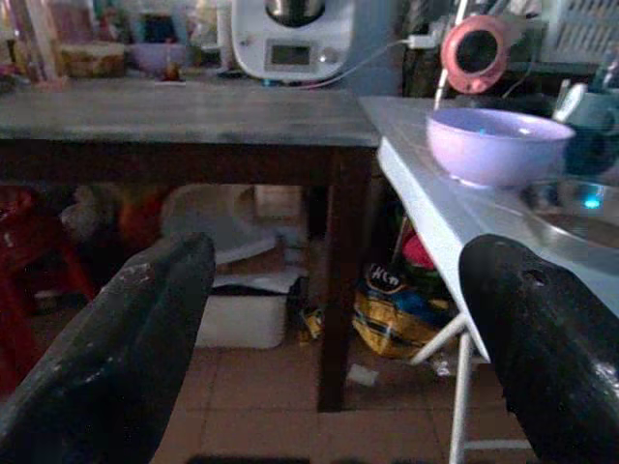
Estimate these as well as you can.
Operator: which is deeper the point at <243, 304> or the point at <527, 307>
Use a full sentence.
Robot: Between the point at <243, 304> and the point at <527, 307>, the object deeper in the scene is the point at <243, 304>.
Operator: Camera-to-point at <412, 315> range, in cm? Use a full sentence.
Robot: Relative to the camera, the point at <412, 315> sits at a depth of 97.0 cm.
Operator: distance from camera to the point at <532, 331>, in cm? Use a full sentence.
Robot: From the lens, the point at <532, 331> is about 7.0 cm away.
